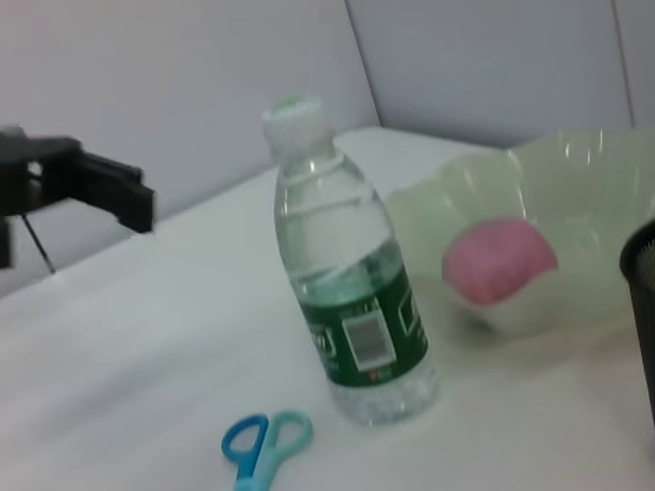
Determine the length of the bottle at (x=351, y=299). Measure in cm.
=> 18
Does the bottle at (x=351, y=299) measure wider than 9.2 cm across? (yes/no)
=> No
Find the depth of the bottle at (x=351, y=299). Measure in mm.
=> 416
